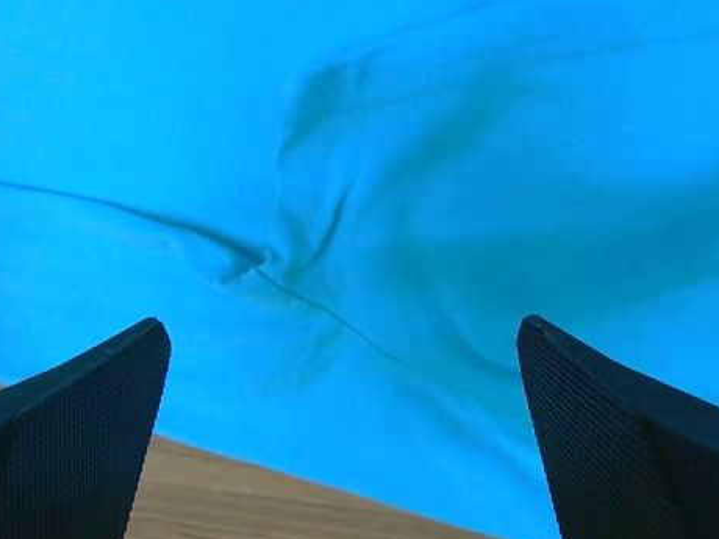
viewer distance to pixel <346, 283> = 23.3 cm.
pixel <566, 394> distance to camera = 11.5 cm.
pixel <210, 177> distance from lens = 23.8 cm.
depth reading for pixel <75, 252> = 27.3 cm.
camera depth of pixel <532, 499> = 23.4 cm.
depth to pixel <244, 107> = 22.3 cm.
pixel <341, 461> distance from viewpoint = 26.0 cm.
